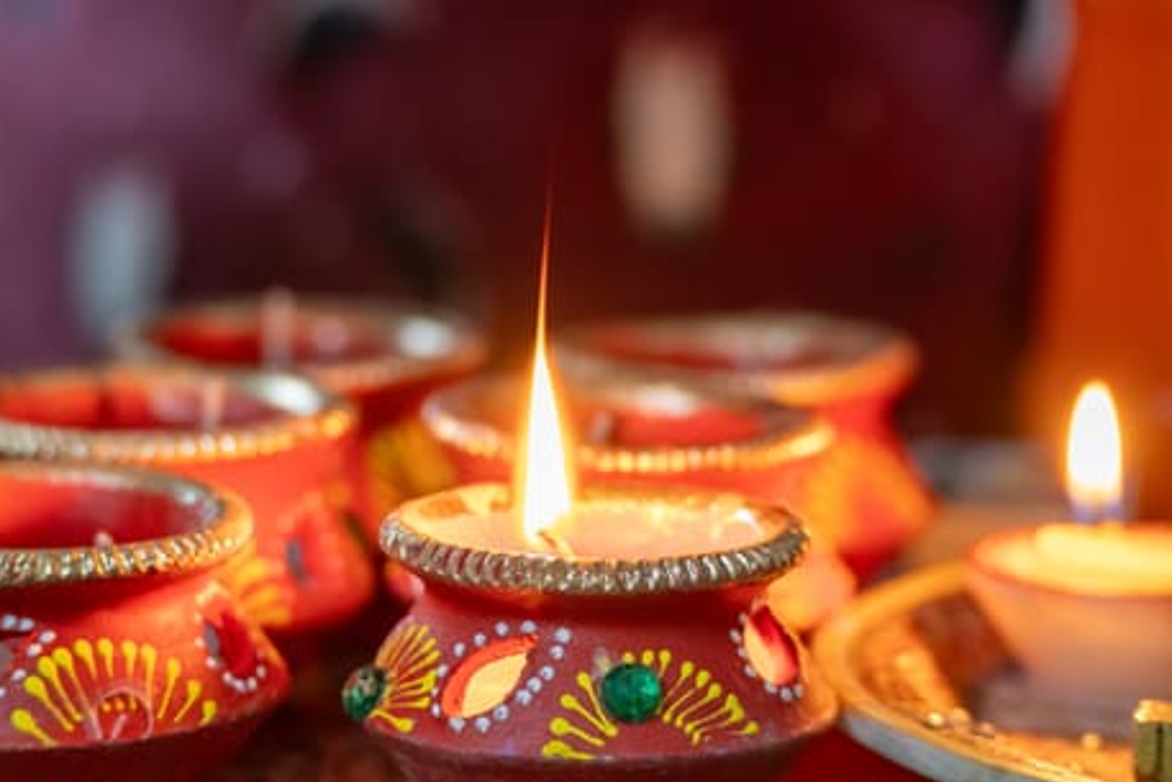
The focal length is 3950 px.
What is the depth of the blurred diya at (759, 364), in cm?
65.2
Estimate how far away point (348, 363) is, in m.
0.679
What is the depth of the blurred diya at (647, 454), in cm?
58.8
